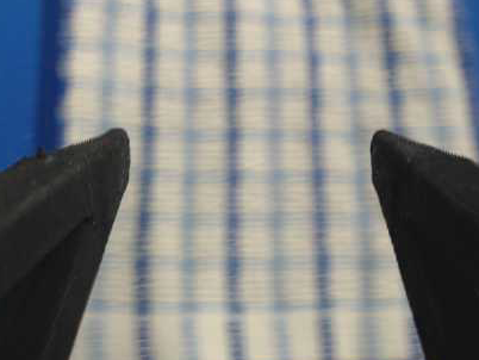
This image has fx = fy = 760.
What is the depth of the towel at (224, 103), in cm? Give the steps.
Physical span ≈ 13.6 cm
Endpoints: (61, 108), (470, 97)
Apparent span = √((470 - 61)² + (108 - 97)²) = 409 px
Depth = focal length × physical span / apparent span = 760 × 13.6 / 409 = 25.3 cm
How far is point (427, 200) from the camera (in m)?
0.127
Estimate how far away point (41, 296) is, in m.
0.133
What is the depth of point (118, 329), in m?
0.226
